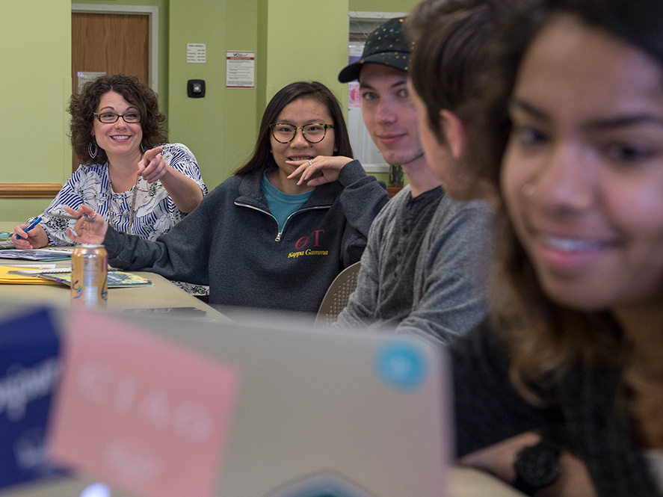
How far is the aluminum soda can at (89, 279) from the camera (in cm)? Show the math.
Edge pixels: (90, 244), (89, 307)
Real size ≈ 13.5 cm
Size in the image = √((90 - 89)² + (307 - 244)²) = 63 px
Focal length ≈ 680 px
Depth = focal length · real size / size in the image = 680 · 13.5 / 63 = 145.7 cm
